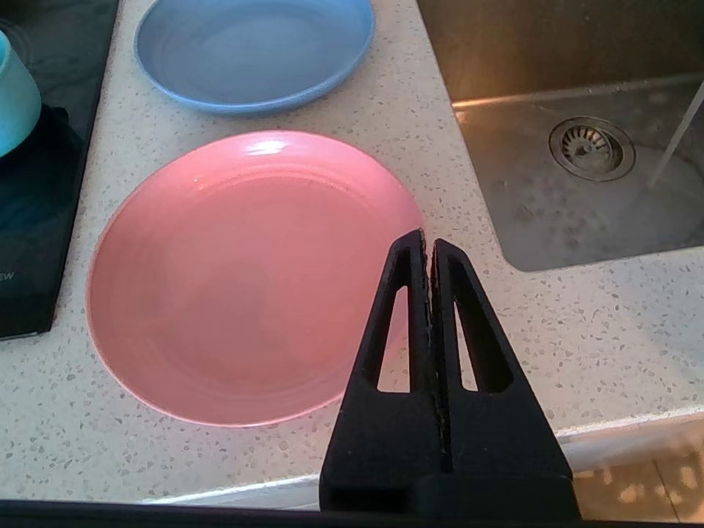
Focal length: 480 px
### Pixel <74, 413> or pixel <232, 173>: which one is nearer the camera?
pixel <74, 413>

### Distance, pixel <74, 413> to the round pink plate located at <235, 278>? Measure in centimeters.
about 11.8 cm

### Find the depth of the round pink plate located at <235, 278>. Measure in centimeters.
about 31.1 cm

